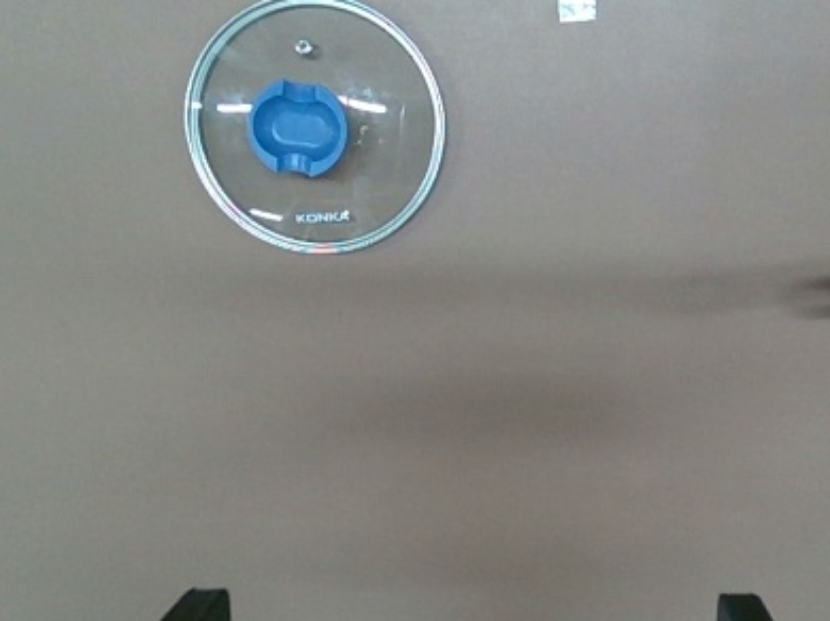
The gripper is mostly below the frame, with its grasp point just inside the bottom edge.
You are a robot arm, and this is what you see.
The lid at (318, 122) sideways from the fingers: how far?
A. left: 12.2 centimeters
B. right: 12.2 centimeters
A
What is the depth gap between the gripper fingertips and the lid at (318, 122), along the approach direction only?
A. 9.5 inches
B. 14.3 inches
B
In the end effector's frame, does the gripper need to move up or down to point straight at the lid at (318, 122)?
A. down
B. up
B
